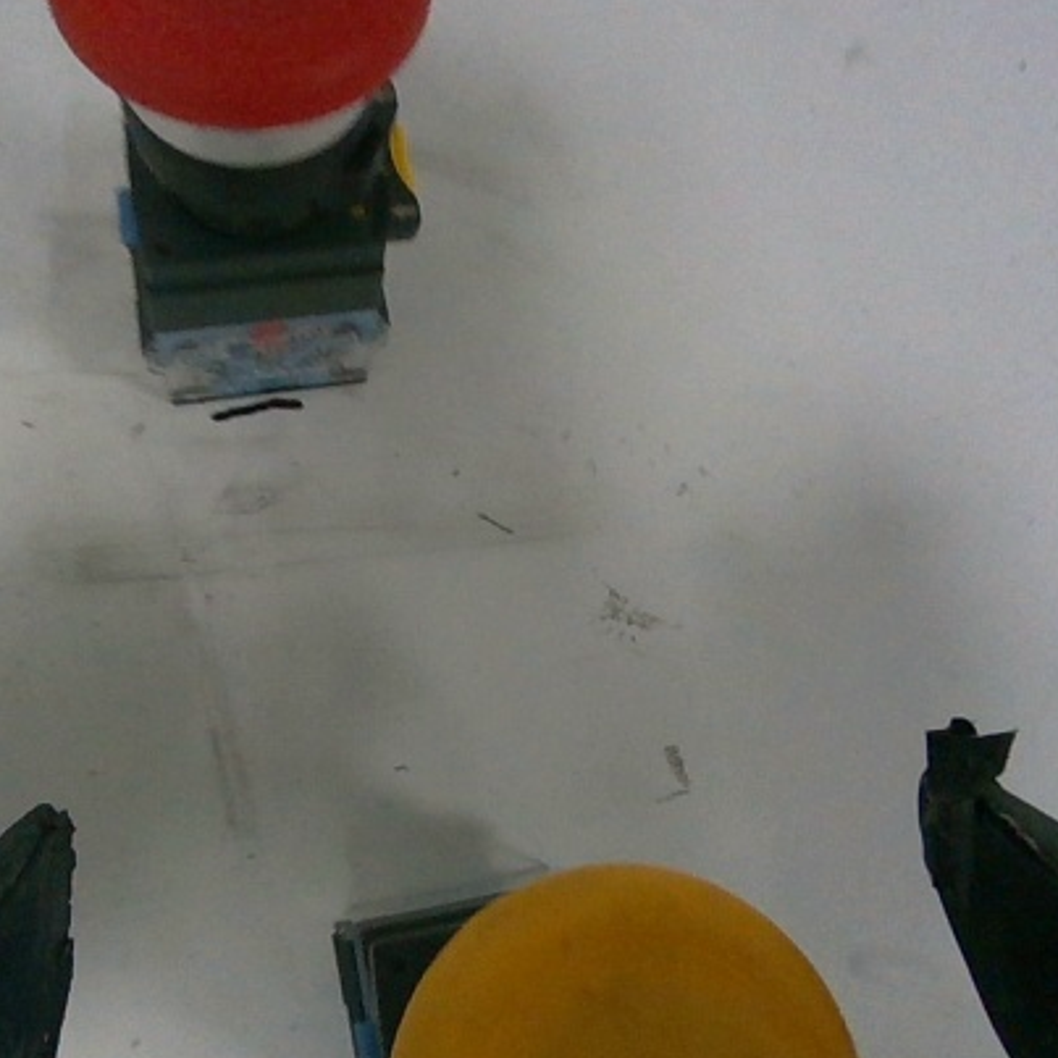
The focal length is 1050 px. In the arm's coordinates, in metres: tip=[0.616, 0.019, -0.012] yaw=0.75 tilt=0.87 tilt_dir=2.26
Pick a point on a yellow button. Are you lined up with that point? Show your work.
Yellow button: at (623, 1038)
Going straight down, the gripper lands at: (396, 855)
Error right in the picture ~ 0.010 m
Error up in the picture ~ -0.019 m
Picture right, in the arm's axes = (cos(yaw), sin(yaw)) = (cos(0.75), sin(0.75)) = (0.732, 0.682)
Picture up, in the arm's axes = (-sin(yaw), cos(yaw)) = (-0.682, 0.732)
Move = error right * picture right + error up * picture up = 0.010 * (0.732, 0.682) + (-0.019) * (-0.682, 0.732) = (0.020, -0.007) m
Target = tip + move = (0.616, 0.019) + (0.020, -0.007) = (0.636, 0.012) m
Distance to move = sqrt(0.020**2 + (-0.007)**2) = 0.021 m
Lined up (within 0.02 m)? 0.021 >= 0.02, so no
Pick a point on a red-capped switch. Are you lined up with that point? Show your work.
Red-capped switch: at (245, 116)
Going straight down, the gripper lands at: (396, 855)
Error right in the picture ~ -0.023 m
Error up in the picture ~ 0.064 m
Picture right, in the arm's axes = (cos(yaw), sin(yaw)) = (cos(0.75), sin(0.75)) = (0.732, 0.682)
Picture up, in the arm's axes = (-sin(yaw), cos(yaw)) = (-0.682, 0.732)
Move = error right * picture right + error up * picture up = -0.023 * (0.732, 0.682) + 0.064 * (-0.682, 0.732) = (-0.060, 0.031) m
Target = tip + move = (0.616, 0.019) + (-0.060, 0.031) = (0.556, 0.050) m
Distance to move = sqrt((-0.060)**2 + 0.031**2) = 0.068 m
Lined up (within 0.02 m)? 0.068 >= 0.02, so no
